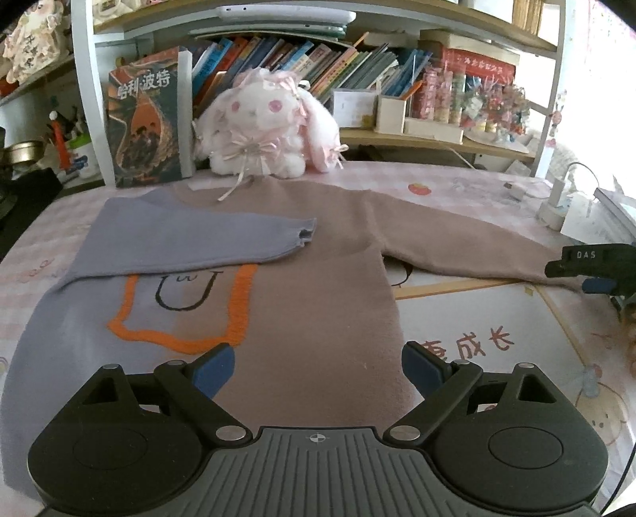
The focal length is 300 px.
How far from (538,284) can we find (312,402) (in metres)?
0.291

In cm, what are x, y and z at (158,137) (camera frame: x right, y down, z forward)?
(-26.2, -22.4, 39.6)

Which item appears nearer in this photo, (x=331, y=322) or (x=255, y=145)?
(x=331, y=322)

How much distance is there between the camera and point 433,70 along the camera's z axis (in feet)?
1.505

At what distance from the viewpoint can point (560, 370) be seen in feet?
0.652

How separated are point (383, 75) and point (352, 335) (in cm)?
50.9

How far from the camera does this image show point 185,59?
1.148 ft

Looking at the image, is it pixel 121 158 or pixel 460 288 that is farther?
pixel 121 158

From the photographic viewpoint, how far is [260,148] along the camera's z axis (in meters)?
0.408

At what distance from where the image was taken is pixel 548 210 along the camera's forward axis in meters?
0.369

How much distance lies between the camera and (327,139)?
16.57 inches

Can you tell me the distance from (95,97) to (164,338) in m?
0.479

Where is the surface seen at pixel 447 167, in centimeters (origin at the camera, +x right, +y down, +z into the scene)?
(24.7, -20.5, 50.8)

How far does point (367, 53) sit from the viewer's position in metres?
0.444

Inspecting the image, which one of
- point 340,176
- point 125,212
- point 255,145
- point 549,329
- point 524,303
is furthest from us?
point 340,176

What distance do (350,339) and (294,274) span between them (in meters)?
0.085

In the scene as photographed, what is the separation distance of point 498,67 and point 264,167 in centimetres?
56.3

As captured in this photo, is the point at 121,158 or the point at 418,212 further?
the point at 121,158

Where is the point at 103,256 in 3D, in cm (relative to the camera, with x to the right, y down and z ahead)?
(-25.8, -2.1, 28.6)

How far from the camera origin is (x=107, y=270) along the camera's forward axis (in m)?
0.270

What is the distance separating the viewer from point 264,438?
5.7cm

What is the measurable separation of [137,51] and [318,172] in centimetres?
61.2

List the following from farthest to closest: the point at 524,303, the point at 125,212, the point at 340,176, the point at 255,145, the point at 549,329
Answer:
the point at 340,176
the point at 255,145
the point at 125,212
the point at 524,303
the point at 549,329
